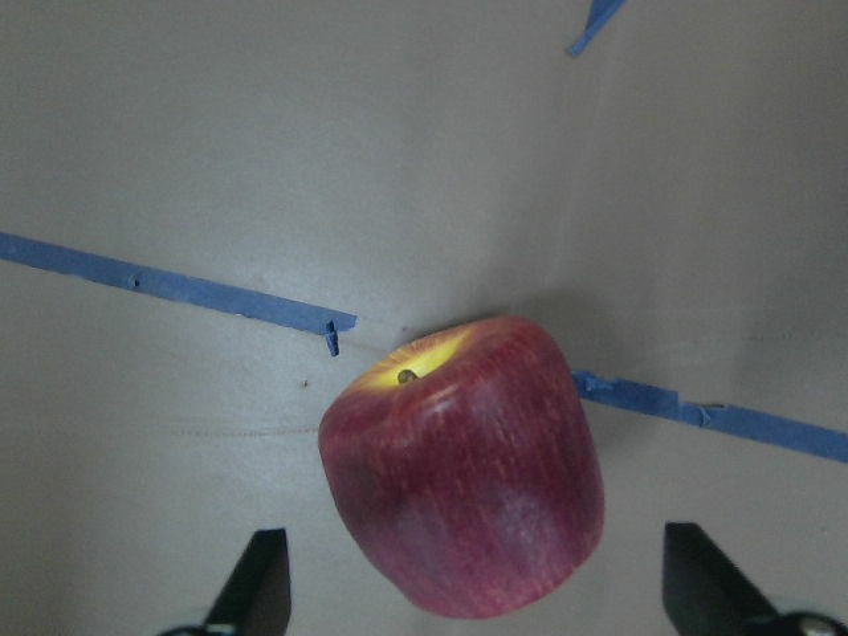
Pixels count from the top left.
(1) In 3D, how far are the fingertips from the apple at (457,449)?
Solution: About 3.3 cm.
